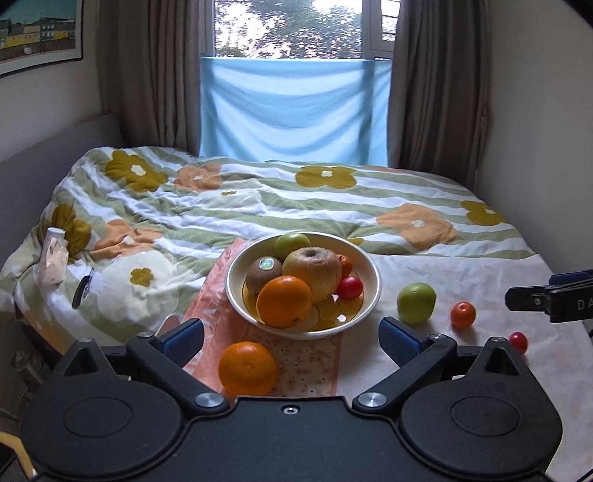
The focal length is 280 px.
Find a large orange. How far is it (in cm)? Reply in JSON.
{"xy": [285, 298], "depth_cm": 27.7}
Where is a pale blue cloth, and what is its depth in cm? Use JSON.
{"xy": [310, 111], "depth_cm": 143.9}
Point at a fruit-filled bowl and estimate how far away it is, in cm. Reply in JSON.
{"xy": [330, 315], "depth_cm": 33.4}
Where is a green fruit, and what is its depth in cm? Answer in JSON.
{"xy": [417, 300], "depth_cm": 30.3}
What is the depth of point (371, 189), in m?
1.077
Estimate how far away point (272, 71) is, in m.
1.313
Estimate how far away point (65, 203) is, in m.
0.773
